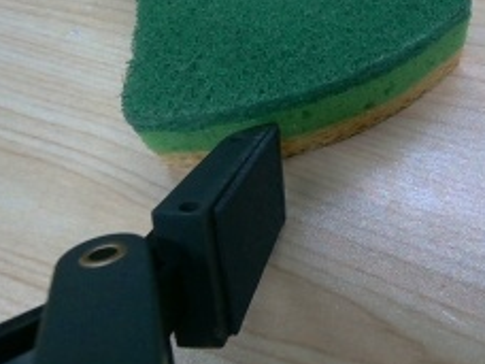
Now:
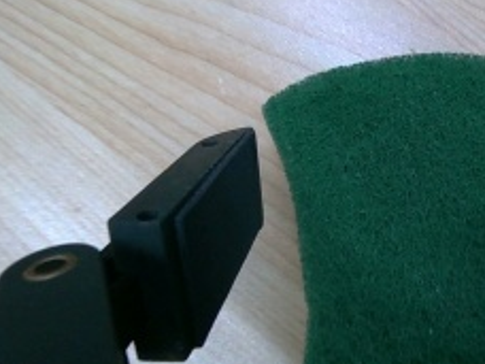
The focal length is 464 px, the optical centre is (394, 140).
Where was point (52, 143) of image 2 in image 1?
out of view
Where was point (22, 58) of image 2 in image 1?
out of view
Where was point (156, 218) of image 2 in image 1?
on the gripper
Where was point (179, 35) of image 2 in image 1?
out of view
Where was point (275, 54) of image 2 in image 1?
out of view
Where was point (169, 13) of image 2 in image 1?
out of view
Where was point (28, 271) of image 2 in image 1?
on the gripper
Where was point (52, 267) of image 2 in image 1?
on the gripper
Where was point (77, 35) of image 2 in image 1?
out of view
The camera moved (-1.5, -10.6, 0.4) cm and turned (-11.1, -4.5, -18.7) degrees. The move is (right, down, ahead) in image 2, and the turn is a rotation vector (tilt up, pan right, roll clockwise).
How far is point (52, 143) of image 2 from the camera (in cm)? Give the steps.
Match in image 1: out of view, so can't triangulate
Depth by eye ≈ 12.6 cm
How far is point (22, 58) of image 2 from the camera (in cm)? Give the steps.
Match in image 1: out of view, so can't triangulate
Depth by eye ≈ 13.3 cm
